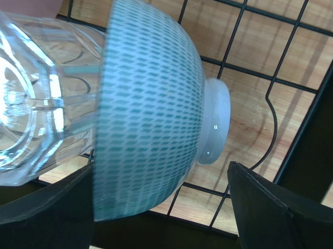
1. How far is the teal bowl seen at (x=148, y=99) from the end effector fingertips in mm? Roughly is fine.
62 mm
